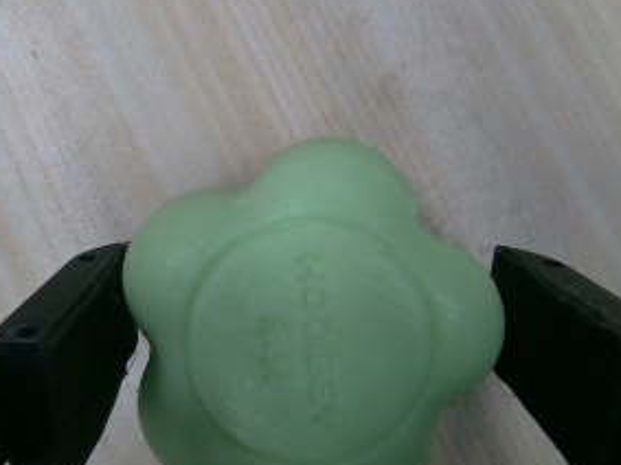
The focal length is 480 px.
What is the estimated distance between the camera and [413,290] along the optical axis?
0.252ft

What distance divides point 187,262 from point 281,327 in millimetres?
18

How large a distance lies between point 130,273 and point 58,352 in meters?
0.014

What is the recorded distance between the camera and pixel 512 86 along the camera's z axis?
0.365 ft

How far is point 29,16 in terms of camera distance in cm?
10.2

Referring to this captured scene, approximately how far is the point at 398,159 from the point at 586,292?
4.8cm

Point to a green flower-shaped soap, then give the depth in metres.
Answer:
(303, 301), 0.074 metres

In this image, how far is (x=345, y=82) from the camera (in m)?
0.108

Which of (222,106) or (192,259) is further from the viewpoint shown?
(222,106)

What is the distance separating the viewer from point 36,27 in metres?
0.102

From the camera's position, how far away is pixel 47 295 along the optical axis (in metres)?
0.071

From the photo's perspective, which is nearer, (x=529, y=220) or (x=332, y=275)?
(x=332, y=275)

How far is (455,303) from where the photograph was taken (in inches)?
3.08

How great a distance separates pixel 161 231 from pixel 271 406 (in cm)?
3.3

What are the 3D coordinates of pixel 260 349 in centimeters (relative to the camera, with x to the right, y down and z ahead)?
(-0.8, 1.8, 7.4)

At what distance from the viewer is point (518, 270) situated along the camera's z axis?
0.284ft

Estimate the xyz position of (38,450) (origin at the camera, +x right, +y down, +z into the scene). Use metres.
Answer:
(-0.037, 0.030, 0.062)

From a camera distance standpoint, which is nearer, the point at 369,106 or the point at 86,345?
the point at 86,345
